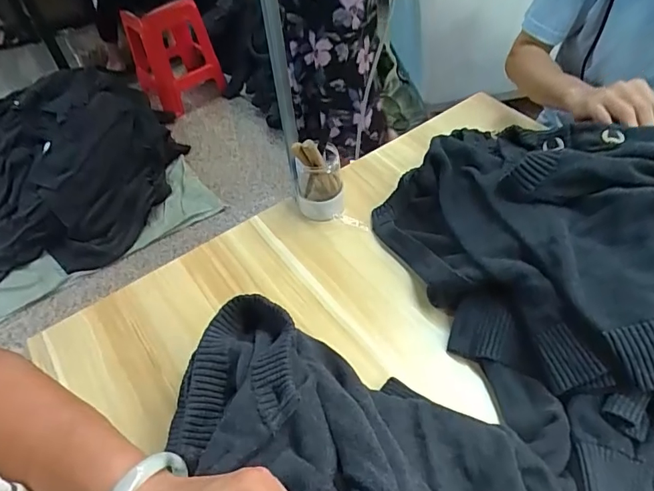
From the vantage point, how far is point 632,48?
853 mm

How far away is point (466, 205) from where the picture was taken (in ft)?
2.349

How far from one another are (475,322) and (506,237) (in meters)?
0.123

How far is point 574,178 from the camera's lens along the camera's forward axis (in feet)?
2.022

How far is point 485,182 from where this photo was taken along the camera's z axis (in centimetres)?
71.2

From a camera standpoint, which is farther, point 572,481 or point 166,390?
point 166,390

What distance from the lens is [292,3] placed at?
110.3 centimetres

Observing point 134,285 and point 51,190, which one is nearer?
point 134,285

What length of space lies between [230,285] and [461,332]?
0.360 m

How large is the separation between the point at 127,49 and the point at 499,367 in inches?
83.47

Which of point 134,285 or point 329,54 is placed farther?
point 329,54

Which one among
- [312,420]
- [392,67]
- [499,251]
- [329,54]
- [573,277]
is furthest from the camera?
[392,67]

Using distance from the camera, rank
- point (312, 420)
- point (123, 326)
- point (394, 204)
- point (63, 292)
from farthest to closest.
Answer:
1. point (63, 292)
2. point (394, 204)
3. point (123, 326)
4. point (312, 420)

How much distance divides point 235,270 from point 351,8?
889mm

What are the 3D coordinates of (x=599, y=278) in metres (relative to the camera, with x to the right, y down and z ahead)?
(0.328, 0.040, 0.565)

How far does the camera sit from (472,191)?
2.361 feet

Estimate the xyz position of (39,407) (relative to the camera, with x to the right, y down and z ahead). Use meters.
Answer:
(-0.197, 0.110, 0.321)

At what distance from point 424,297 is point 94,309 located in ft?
1.664

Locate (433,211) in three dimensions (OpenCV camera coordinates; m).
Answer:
(0.170, -0.054, 0.749)

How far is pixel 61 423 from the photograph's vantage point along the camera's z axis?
0.312 meters

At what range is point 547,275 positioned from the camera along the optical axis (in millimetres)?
593

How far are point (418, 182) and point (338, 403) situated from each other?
0.415 meters

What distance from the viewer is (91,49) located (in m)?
2.410
